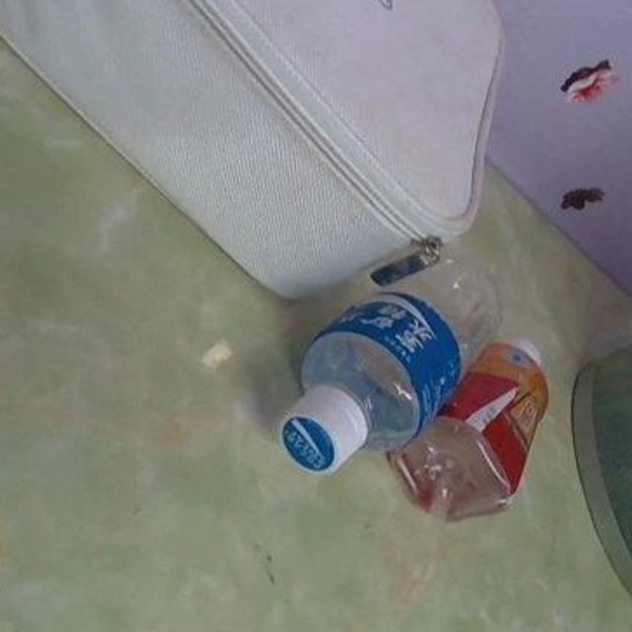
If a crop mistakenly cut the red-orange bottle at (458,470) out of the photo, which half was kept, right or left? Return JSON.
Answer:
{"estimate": "left"}
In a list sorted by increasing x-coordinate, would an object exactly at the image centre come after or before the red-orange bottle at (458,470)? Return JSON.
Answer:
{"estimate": "before"}
